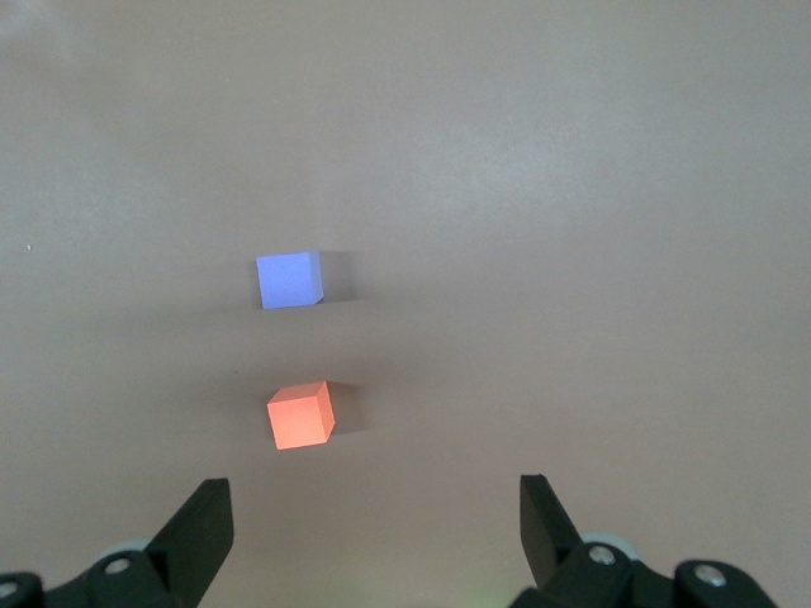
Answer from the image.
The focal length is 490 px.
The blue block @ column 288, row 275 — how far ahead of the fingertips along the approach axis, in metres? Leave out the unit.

0.407

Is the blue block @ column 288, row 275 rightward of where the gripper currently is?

nope

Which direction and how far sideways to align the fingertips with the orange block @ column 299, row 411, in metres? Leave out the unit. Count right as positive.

-0.117

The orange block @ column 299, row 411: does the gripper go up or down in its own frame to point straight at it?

down

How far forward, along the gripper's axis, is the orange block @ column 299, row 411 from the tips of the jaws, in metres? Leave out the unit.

0.418

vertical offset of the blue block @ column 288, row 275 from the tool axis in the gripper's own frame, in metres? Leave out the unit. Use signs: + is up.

+0.048

